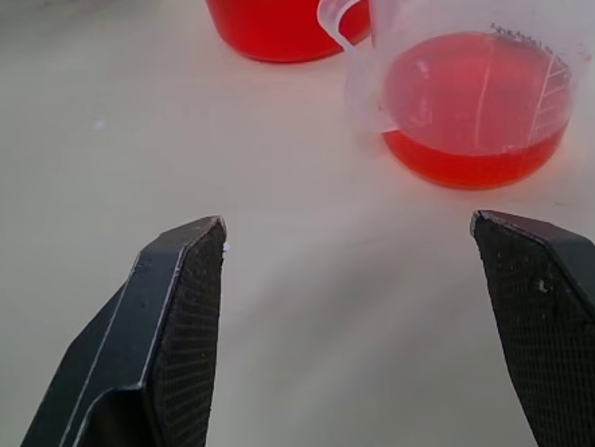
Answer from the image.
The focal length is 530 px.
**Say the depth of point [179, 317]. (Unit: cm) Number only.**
7.0

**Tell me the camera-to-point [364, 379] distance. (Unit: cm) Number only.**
13.8

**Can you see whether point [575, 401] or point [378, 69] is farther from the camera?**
point [378, 69]

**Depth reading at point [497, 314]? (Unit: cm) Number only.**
9.4

